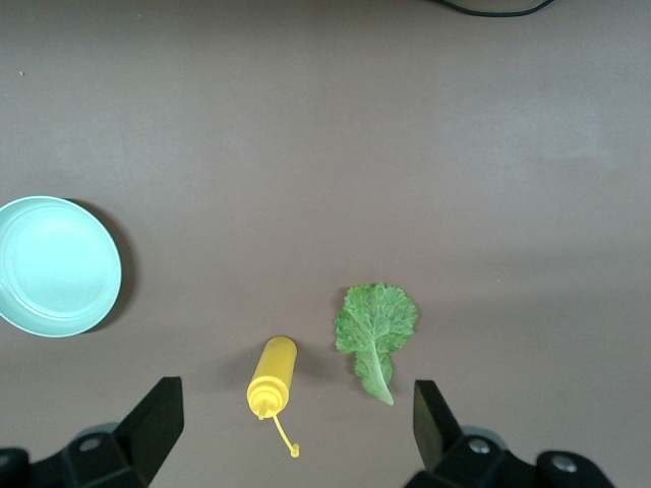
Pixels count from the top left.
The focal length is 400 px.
Prompt: Looking at this photo, what's the depth of the spot at (345, 137)?
Response: 21.1 in

Prompt: Can you tell how far the spot at (606, 234) is from the camera?
Response: 21.8 in

Prompt: What's the depth of the spot at (202, 253) in this frame?
Response: 22.0 in

Prompt: What's the z-distance of the spot at (149, 219) from the camera?
Response: 21.8 in

